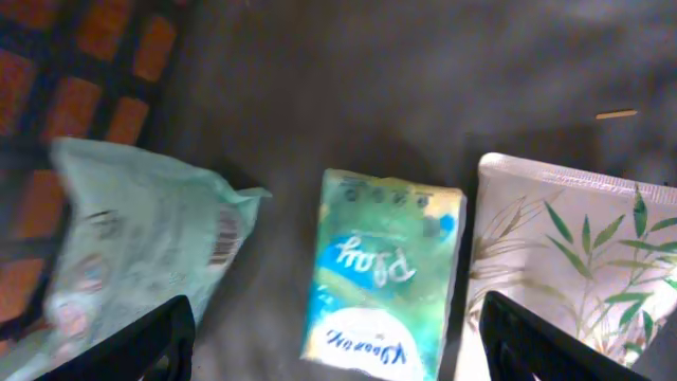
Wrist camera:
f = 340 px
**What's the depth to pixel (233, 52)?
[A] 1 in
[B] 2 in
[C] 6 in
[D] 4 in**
[C] 6 in

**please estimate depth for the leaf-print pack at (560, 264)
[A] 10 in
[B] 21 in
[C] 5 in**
[C] 5 in

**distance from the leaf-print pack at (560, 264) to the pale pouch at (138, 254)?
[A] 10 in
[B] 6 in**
[B] 6 in

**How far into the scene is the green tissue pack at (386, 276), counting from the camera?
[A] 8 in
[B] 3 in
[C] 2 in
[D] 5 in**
[D] 5 in

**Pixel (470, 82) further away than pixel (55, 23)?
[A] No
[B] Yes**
[B] Yes

